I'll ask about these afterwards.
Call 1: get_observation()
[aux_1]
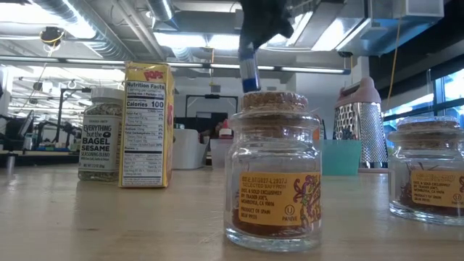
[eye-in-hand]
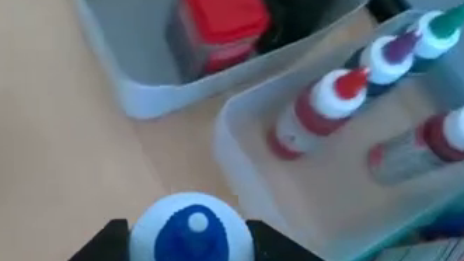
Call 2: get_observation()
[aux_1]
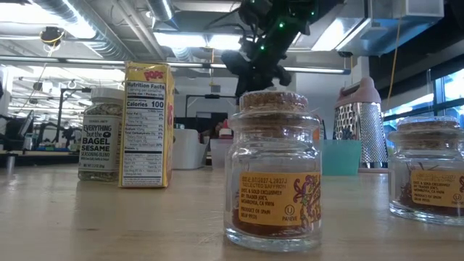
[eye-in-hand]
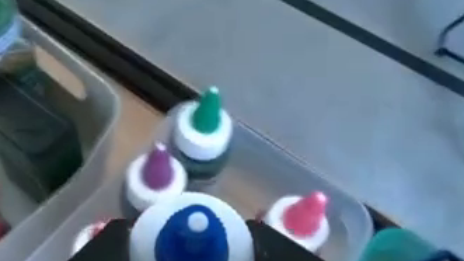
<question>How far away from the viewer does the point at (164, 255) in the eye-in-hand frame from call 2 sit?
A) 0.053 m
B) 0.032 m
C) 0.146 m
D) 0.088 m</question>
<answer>D)</answer>
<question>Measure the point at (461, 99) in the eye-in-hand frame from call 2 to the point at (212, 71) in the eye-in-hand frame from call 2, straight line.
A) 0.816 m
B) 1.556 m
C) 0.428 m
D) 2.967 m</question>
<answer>A)</answer>
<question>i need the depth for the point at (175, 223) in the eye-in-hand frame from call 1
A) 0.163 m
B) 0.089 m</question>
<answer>B)</answer>
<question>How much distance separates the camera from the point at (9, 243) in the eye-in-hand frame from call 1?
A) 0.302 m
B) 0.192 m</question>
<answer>A)</answer>
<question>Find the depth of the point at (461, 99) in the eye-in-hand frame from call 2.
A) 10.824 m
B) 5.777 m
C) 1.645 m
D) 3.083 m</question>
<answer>C)</answer>
